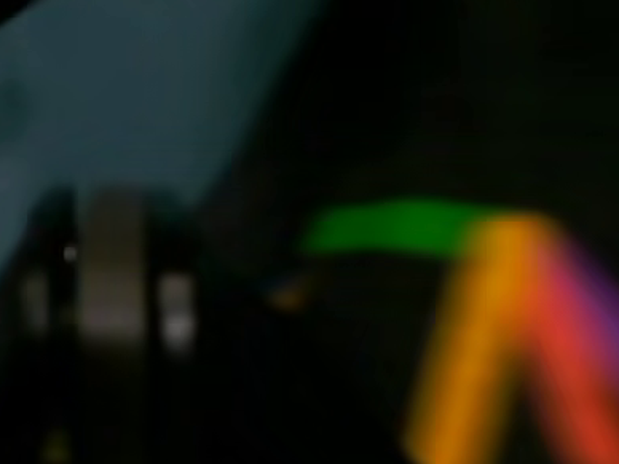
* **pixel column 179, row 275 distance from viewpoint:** 9.1cm
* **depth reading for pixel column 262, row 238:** 22.3cm
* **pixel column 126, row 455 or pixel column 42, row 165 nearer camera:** pixel column 126, row 455
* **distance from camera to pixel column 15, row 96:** 33.2cm
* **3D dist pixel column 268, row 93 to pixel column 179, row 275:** 15.3cm
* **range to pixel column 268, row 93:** 23.8cm
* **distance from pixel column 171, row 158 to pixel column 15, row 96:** 11.2cm
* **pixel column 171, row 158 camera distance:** 25.5cm
